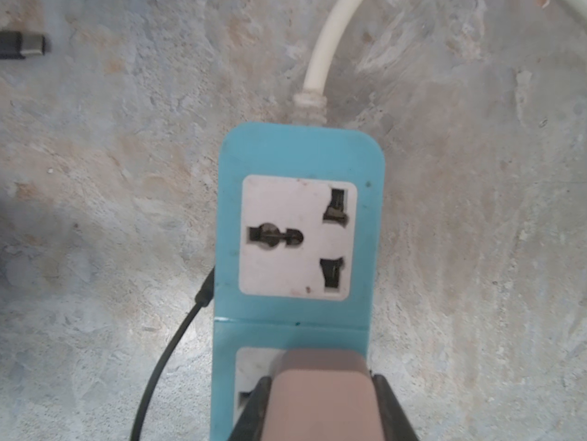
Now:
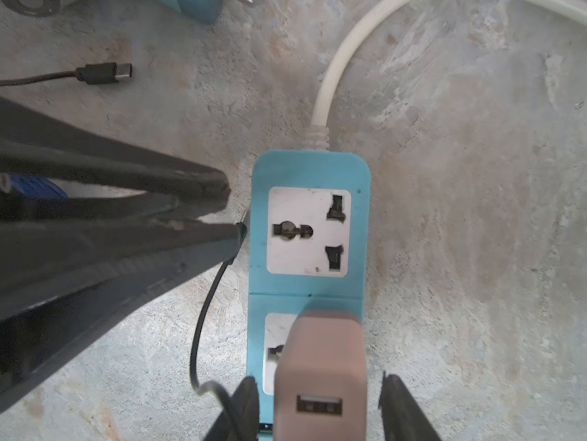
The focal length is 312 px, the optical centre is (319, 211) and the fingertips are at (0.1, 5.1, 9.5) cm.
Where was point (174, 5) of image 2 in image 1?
out of view
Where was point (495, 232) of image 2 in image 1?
[461, 247]
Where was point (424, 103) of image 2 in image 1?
[400, 112]
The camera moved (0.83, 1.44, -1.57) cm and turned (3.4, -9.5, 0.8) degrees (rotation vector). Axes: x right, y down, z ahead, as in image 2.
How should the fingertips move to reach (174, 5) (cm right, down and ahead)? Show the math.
Match in image 1: out of view, so can't triangulate
Depth by eye ≈ 14.1 cm
Right of the camera ≈ -6.6 cm
Down from the camera ≈ -8.7 cm
Offset = (right, down, depth) - fingertips = (-6.6, -8.7, 14.1) - (0.1, 5.1, 9.5) = (-6.7, -13.8, 4.6) cm
Would closing now pinch that exact spot? no
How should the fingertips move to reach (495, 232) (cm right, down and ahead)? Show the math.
Match in image 1: (461, 247)
Lens distortion: small
Without the rotation = (461, 247) rotated by (-3.4, 9.5, -0.8) degrees = (532, 268)
Shift in x = 532 - 495 = 37 px
Pixels from centre = 532 - 319 = 213 px
Depth = (focal length × move right - pixels from centre × move ahead) / shift = (312 × 0.83 - 213 × (-1.57)) / 37 = (258.96 - (-334.41)) / 37 = 593.37 / 37 = 16.0 cm
Right of the camera = (x - centre x) × depth / focal length = (495 - 319) × 16.0 / 312 = 9.0 cm
Down from the camera = (y - centre y) × depth / focal length = (232 - 211) × 16.0 / 312 = 1.1 cm
Offset = (right, down, depth) - fingertips = (9.0, 1.1, 16.0) - (0.1, 5.1, 9.5) = (8.9, -4.0, 6.5) cm
Would closing now pinch that exact spot? no
